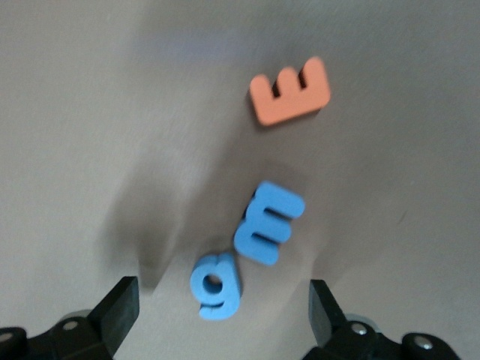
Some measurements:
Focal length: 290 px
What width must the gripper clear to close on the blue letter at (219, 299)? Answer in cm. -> Side to side, the width of the blue letter at (219, 299) is about 2.4 cm.
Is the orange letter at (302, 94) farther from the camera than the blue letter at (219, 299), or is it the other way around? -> Seen from the camera, of the orange letter at (302, 94) and the blue letter at (219, 299) the further one is the blue letter.
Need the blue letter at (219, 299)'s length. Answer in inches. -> The longest side of the blue letter at (219, 299) is approximately 1.4 in.
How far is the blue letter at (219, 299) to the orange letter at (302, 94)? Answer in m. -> distance from the blue letter at (219, 299) to the orange letter at (302, 94) is roughly 0.107 m
